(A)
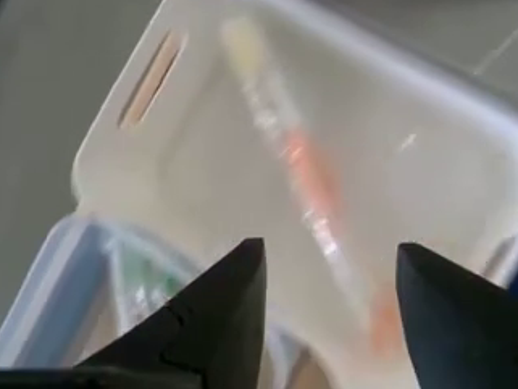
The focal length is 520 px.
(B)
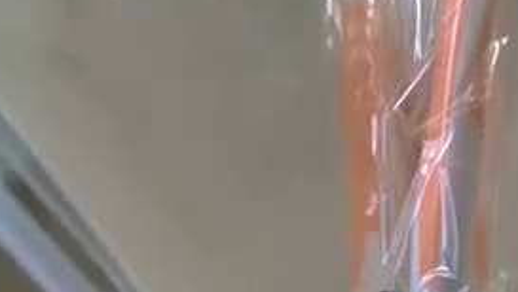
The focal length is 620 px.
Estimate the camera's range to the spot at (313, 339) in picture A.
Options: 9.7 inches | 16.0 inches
9.7 inches
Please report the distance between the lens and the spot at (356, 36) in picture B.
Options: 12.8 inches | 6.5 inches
6.5 inches
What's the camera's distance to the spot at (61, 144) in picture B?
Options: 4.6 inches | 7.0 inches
7.0 inches
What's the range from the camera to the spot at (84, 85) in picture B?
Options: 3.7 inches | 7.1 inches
7.1 inches
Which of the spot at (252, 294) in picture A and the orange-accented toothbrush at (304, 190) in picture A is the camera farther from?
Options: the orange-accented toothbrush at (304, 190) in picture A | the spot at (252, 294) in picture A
the orange-accented toothbrush at (304, 190) in picture A
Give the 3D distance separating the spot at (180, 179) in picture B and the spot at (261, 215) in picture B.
0.9 inches
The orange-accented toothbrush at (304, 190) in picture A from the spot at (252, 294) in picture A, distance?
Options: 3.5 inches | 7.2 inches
7.2 inches
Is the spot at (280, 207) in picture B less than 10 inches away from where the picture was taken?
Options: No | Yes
Yes
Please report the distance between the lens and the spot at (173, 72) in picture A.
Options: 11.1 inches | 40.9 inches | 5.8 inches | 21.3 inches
11.1 inches
